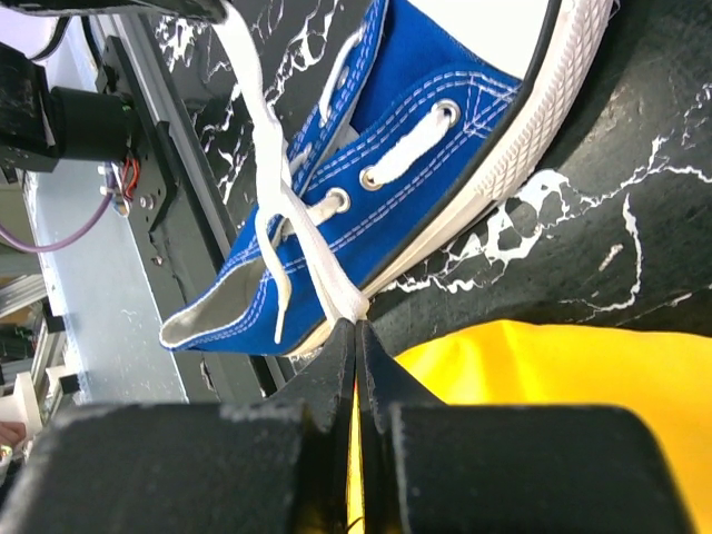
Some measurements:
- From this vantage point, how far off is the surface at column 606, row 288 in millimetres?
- 154 mm
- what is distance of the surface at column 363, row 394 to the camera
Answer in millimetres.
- 84 mm
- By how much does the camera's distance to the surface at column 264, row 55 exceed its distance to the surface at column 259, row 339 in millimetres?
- 55 mm
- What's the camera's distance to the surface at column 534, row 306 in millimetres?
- 173 mm
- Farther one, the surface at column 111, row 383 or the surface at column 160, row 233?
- the surface at column 111, row 383
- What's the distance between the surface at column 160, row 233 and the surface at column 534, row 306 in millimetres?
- 349 mm
